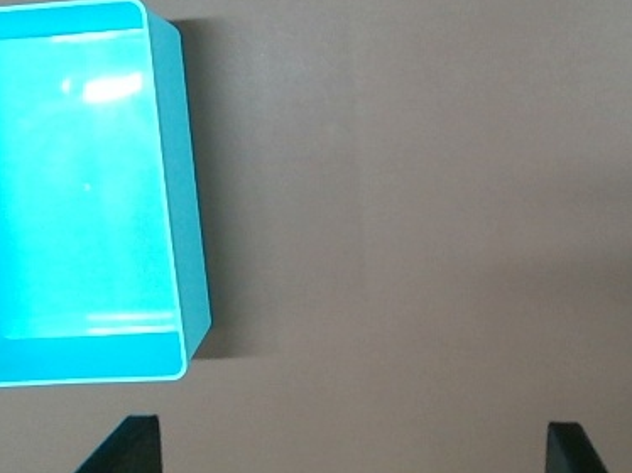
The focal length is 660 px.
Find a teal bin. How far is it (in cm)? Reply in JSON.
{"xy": [31, 120], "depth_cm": 63.5}
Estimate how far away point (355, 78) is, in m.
0.617
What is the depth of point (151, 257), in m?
0.652
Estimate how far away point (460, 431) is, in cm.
66.8
